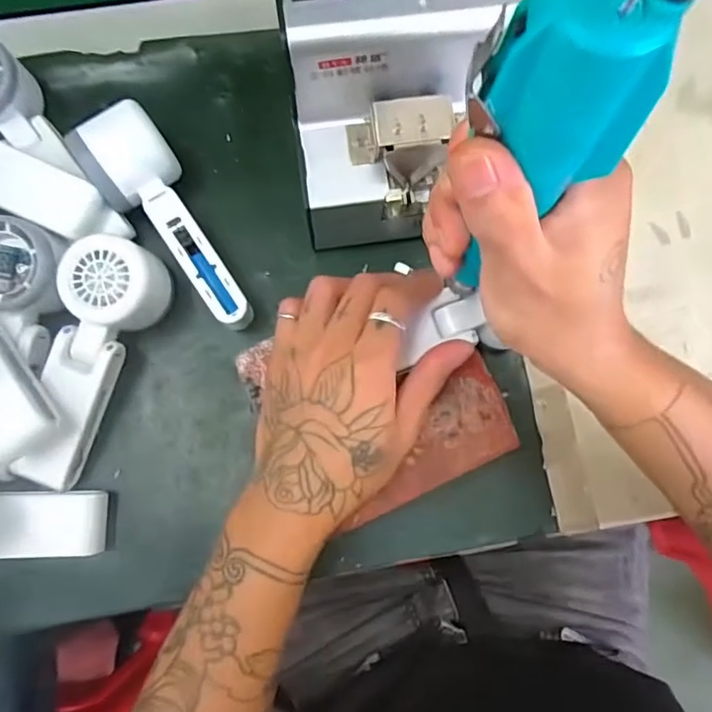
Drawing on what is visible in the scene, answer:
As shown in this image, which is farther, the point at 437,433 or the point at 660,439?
the point at 437,433

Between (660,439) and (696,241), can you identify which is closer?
(660,439)

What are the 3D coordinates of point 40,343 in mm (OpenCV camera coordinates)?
(-207, -8, 360)

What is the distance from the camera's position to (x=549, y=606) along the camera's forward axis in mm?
507

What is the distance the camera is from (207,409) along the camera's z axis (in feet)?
1.266

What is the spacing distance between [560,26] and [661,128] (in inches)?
13.69

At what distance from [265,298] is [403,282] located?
12.9cm

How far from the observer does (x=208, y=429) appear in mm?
385

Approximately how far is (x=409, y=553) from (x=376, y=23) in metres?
0.324

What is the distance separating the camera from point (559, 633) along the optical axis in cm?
48.6

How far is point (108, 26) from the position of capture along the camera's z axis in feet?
1.332

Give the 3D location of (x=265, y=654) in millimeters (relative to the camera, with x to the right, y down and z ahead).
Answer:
(-49, 161, 295)

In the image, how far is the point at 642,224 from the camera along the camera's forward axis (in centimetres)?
41.3

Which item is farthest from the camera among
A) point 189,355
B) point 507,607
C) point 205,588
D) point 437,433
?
point 507,607

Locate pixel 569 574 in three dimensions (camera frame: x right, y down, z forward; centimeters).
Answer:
(20.0, 20.5, 51.5)

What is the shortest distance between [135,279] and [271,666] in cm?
24.0

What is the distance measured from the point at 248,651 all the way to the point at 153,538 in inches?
5.33

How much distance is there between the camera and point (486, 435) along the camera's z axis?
0.347 m

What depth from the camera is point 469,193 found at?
0.183 meters

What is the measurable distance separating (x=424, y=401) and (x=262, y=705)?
188 millimetres

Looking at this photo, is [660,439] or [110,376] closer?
[660,439]

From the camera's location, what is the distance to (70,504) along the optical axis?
0.358 metres

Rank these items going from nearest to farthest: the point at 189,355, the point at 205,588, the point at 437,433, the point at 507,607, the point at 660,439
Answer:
the point at 660,439 → the point at 205,588 → the point at 437,433 → the point at 189,355 → the point at 507,607
